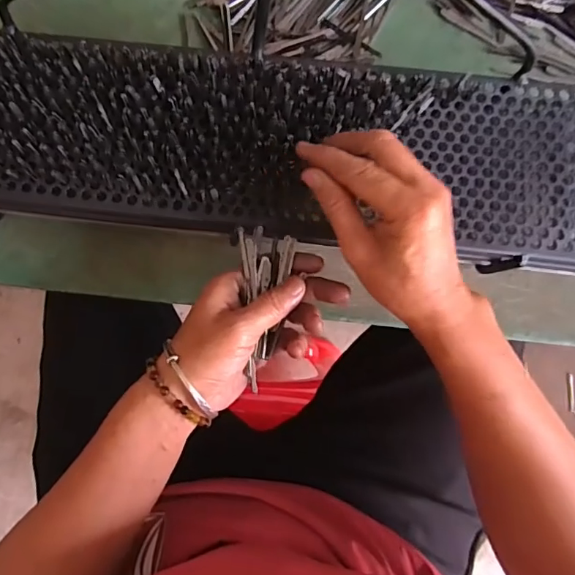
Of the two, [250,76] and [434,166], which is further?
[434,166]

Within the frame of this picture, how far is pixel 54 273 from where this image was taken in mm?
403

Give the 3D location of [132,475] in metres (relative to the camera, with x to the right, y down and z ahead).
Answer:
(-0.101, 0.118, 0.308)

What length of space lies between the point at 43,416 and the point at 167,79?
1.165 ft

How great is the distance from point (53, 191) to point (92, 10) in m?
0.218

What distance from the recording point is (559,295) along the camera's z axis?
1.553 ft

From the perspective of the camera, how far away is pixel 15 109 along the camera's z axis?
12.95 inches

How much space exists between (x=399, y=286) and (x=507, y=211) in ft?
0.499

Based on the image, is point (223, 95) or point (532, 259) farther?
point (532, 259)

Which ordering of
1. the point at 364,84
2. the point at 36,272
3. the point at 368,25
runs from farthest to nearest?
1. the point at 368,25
2. the point at 36,272
3. the point at 364,84

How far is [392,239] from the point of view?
11.33 inches

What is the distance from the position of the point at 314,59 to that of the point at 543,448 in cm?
35.2

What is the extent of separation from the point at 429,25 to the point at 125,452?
0.461 meters

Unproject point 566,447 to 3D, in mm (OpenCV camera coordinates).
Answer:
(164, 94, 331)

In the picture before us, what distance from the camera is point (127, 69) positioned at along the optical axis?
344 millimetres

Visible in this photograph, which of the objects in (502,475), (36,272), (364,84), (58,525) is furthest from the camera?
(36,272)

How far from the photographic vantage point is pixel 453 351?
0.313m

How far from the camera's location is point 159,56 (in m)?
0.349

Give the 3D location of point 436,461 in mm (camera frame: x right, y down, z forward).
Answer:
(127, 152, 472)

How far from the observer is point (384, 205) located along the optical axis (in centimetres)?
28.4

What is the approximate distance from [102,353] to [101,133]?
0.897 feet

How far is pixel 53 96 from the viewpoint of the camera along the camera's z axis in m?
0.333
